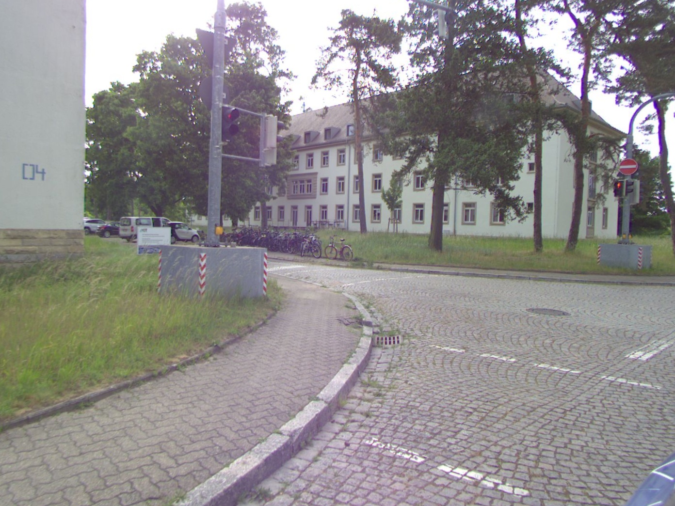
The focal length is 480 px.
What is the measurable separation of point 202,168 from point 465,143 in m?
15.0

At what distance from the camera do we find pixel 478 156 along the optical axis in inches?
716

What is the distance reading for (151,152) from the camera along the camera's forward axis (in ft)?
84.8

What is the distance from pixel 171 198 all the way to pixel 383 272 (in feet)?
53.6

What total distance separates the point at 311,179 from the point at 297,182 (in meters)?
3.33

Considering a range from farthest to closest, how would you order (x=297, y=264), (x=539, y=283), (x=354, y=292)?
(x=297, y=264) → (x=539, y=283) → (x=354, y=292)

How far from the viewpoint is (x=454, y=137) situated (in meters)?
20.2

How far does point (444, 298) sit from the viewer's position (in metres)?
11.0

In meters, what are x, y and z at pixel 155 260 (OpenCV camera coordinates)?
(-3.47, 0.16, 8.87)

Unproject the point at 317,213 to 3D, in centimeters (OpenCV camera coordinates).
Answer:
(-274, -514, 6468)

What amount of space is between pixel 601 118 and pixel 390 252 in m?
37.5

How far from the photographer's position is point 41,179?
14.1 meters

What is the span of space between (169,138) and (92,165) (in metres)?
27.8

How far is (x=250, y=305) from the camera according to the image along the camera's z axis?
301 inches

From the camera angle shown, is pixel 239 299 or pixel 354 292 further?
pixel 354 292

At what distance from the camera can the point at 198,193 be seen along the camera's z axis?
29.4 metres

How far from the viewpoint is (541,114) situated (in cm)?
2118

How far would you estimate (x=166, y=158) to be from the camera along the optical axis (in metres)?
27.0

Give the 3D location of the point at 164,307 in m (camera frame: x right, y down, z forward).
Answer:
(-2.42, 0.73, 6.54)

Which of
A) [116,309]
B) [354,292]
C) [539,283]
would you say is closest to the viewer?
[116,309]

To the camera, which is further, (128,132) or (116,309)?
(128,132)

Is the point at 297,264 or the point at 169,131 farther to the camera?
the point at 169,131

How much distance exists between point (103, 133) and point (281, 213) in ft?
89.4
